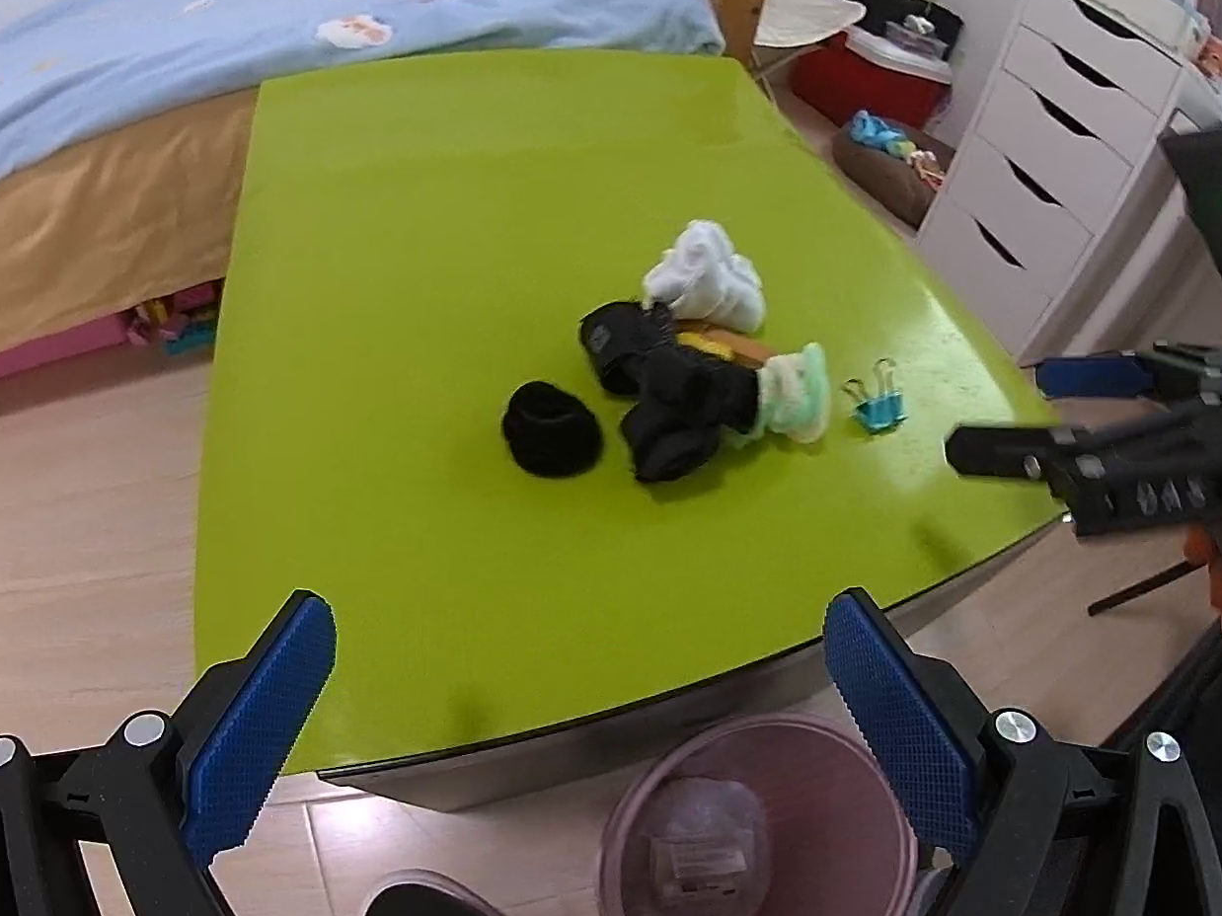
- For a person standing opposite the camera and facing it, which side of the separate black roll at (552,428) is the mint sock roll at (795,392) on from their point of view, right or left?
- left
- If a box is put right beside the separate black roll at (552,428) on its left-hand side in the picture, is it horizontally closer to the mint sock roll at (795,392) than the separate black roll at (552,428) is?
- no
